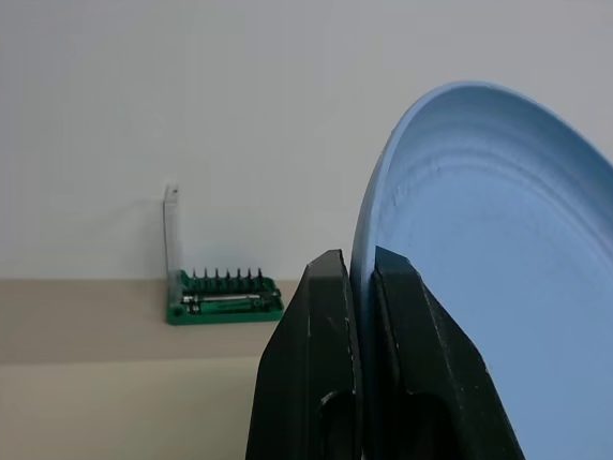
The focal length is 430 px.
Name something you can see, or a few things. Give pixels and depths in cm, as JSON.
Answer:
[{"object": "green-based bit holder", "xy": [224, 296], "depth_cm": 60.2}]

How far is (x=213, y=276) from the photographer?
67.6cm

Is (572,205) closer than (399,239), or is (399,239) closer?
(399,239)

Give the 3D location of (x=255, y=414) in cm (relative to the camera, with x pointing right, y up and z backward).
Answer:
(-0.7, -2.6, -6.1)

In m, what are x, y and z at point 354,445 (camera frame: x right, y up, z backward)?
(0.007, -0.031, -0.061)

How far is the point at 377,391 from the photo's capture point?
7.0 cm

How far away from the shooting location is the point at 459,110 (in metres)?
0.156

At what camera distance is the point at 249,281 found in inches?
25.42

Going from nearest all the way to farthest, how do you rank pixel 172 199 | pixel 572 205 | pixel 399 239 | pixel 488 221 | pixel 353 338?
pixel 353 338
pixel 399 239
pixel 488 221
pixel 572 205
pixel 172 199

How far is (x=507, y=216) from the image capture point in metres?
0.169

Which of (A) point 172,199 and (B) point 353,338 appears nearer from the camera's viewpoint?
(B) point 353,338

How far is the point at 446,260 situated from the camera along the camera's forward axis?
0.459 ft

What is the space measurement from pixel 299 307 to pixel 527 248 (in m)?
0.135

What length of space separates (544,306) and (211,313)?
1.527 feet

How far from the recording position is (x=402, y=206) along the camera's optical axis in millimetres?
133

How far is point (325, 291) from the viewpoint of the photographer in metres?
0.074

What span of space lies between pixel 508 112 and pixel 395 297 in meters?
0.135

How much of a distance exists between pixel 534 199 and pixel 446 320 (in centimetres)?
13.9
